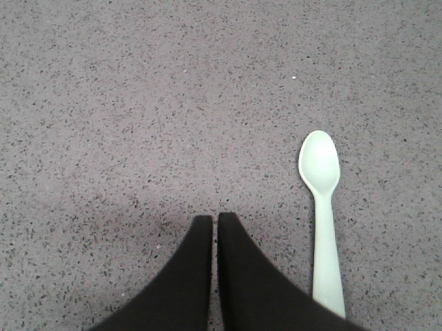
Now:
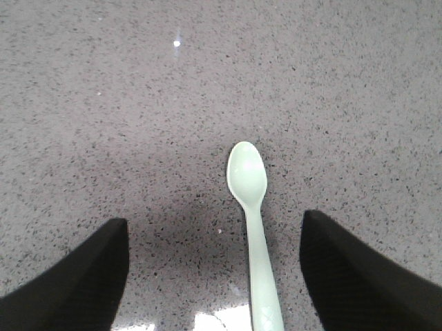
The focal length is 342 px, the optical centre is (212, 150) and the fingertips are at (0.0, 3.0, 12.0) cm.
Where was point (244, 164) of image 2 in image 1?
[317, 151]
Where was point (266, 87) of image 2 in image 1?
[345, 89]
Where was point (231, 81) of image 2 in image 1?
[310, 78]
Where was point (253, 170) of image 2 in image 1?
[327, 159]
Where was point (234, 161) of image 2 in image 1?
[308, 147]
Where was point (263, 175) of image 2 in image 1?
[336, 166]
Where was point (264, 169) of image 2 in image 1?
[338, 162]
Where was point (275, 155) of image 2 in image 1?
[349, 152]
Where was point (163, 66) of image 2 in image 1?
[245, 56]
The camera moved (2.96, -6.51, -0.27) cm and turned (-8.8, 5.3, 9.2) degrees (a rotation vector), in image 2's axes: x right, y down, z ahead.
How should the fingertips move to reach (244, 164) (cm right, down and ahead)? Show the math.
In image 1: (317, 151)
Lens distortion: small
Without the rotation = (317, 151) rotated by (8.8, -5.3, -9.2) degrees = (279, 85)
Shift in y = 85 - 164 = -79 px
Pixels from centre = 85 - 150 = -65 px
Depth = (focal length · move down - pixels from centre · move ahead) / shift = (342 · (-6.51) - (-65) · (-0.27)) / (-79) = (-2226.42 - 17.55) / (-79) = -2243.97 / (-79) = 28.4 cm
Right of the camera = (x - centre x) · depth / focal length = (244 - 212) · 28.4 / 342 = 2.7 cm
Down from the camera = (y - centre y) · depth / focal length = (164 - 150) · 28.4 / 342 = 1.2 cm
Offset = (right, down, depth) - fingertips = (2.7, 1.2, 28.4) - (0.0, 3.0, 12.0) = (2.7, -1.8, 16.4) cm
Between the fingers? no
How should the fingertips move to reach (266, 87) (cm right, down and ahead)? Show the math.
In image 1: (345, 89)
Lens distortion: small
Without the rotation = (345, 89) rotated by (8.8, -5.3, -9.2) degrees = (299, 17)
Shift in y = 17 - 87 = -70 px
Pixels from centre = 17 - 150 = -133 px
Depth = (focal length · move down - pixels from centre · move ahead) / shift = (342 · (-6.51) - (-133) · (-0.27)) / (-70) = (-2226.42 - 35.91) / (-70) = -2262.33 / (-70) = 32.3 cm
Right of the camera = (x - centre x) · depth / focal length = (266 - 212) · 32.3 / 342 = 5.1 cm
Down from the camera = (y - centre y) · depth / focal length = (87 - 150) · 32.3 / 342 = -5.9 cm
Offset = (right, down, depth) - fingertips = (5.1, -5.9, 32.3) - (0.0, 3.0, 12.0) = (5.1, -8.9, 20.3) cm
Between the fingers? no
